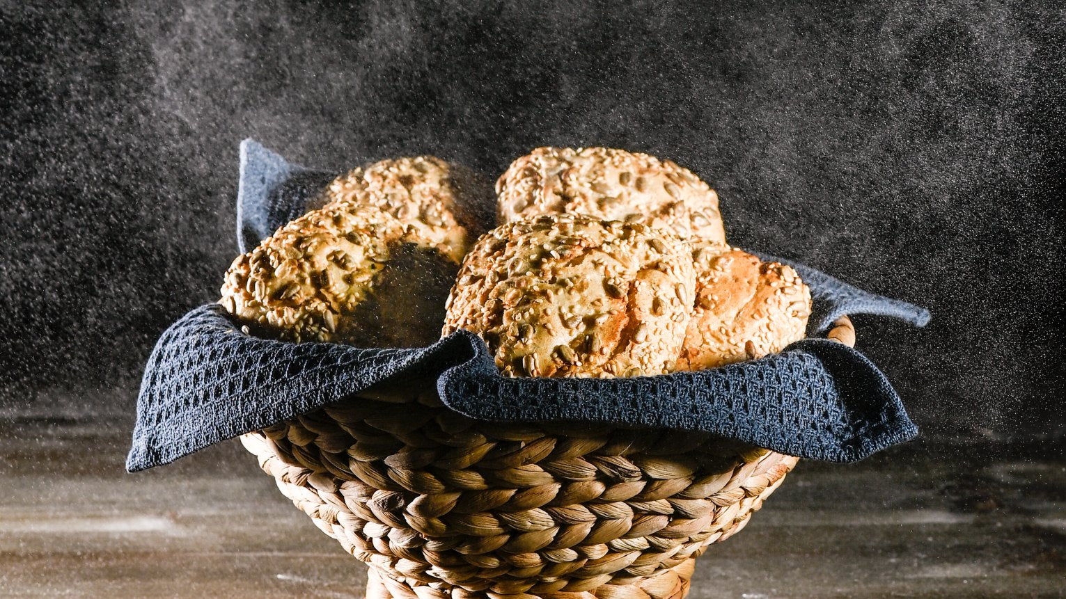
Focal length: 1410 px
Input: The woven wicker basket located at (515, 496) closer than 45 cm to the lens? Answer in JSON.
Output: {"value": false}
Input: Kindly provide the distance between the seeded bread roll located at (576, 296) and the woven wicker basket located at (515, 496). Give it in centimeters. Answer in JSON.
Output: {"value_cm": 8.6}
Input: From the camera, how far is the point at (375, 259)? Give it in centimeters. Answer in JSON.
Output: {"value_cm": 65.4}
